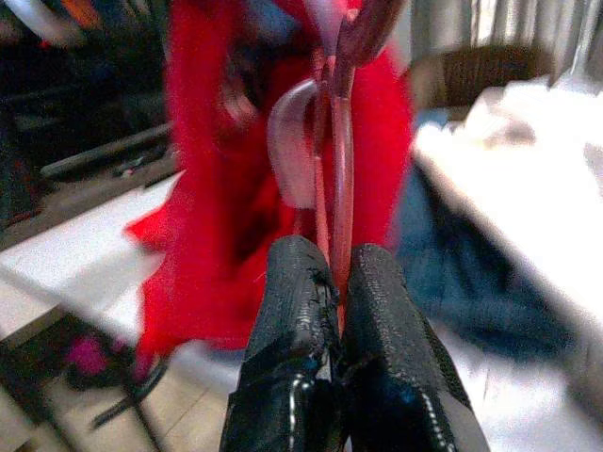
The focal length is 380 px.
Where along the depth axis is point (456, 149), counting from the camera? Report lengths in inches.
12.9 inches
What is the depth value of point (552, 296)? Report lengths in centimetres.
20.2 centimetres
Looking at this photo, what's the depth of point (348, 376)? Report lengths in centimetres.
6.3 centimetres
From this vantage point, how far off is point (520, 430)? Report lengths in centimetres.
22.0 centimetres
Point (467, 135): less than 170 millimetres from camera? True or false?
False
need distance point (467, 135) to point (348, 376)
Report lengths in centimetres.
33.0 centimetres
